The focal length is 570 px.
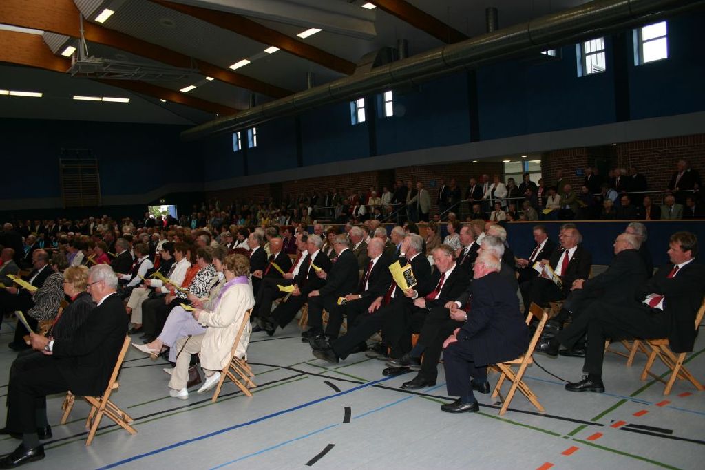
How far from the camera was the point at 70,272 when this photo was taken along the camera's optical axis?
5.33 meters

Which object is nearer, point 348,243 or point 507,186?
point 348,243

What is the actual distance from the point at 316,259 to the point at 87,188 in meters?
24.1

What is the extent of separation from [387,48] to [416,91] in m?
1.95

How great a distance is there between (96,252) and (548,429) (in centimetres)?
864

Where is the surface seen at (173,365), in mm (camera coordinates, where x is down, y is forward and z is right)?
(1618, 6988, -2218)

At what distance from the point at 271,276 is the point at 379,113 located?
13522 millimetres

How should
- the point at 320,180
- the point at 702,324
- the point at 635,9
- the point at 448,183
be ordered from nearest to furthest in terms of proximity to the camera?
1. the point at 702,324
2. the point at 635,9
3. the point at 448,183
4. the point at 320,180

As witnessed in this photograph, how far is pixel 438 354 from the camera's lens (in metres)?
5.54

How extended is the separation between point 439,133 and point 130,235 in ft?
36.3

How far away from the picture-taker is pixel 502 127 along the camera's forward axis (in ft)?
56.6

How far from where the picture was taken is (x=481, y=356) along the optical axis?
15.1 feet

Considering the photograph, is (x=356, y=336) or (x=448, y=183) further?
(x=448, y=183)

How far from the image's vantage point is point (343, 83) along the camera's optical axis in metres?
17.0

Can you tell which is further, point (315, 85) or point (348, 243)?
point (315, 85)

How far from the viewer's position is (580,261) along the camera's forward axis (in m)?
6.79

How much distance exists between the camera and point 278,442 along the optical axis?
172 inches

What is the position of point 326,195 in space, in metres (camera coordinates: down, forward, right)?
(-1.58, 22.36, -1.02)

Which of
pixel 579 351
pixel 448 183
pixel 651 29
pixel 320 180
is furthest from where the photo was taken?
pixel 320 180

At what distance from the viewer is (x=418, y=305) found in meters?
5.88

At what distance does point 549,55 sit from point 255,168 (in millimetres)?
16269

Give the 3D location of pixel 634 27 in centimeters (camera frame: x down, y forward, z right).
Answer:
(-384, 1046, 522)

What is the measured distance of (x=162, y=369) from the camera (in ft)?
22.2
